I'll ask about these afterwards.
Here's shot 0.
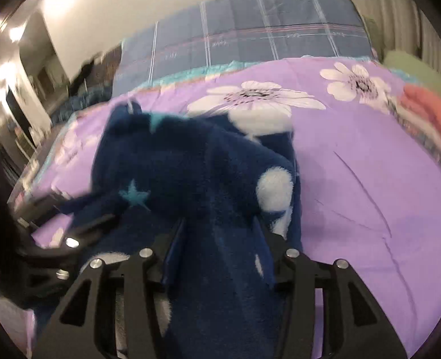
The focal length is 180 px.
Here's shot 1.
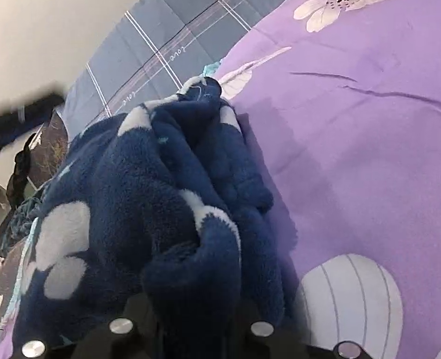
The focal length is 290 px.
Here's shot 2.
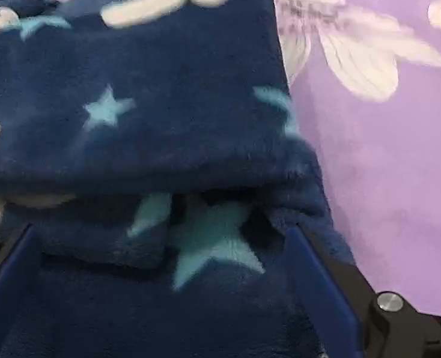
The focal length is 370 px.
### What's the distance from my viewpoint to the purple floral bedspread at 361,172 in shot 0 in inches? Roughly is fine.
5

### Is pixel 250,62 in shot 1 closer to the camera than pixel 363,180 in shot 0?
Nope.

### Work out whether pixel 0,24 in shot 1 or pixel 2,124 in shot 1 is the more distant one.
pixel 0,24 in shot 1

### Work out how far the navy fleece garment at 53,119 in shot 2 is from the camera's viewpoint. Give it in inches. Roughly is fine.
7

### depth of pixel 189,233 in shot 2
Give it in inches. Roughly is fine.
6

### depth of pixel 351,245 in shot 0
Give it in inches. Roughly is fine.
4

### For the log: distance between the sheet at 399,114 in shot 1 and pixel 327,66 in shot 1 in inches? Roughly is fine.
4

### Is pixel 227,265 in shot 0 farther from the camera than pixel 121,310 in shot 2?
Nope.

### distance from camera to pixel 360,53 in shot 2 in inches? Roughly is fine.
9

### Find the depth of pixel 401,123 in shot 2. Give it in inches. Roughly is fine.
7

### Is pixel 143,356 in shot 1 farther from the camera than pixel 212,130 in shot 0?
Nope.

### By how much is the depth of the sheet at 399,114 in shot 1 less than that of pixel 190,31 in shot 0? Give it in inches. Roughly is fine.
21

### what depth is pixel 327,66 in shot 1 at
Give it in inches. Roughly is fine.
8

